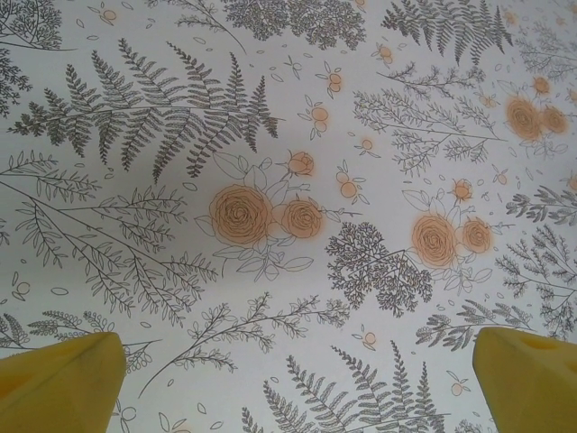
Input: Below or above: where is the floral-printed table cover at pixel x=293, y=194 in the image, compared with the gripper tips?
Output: above
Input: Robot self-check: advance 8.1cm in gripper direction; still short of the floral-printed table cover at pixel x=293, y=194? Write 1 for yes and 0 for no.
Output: 1
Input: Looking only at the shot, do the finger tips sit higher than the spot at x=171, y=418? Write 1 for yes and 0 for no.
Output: 1
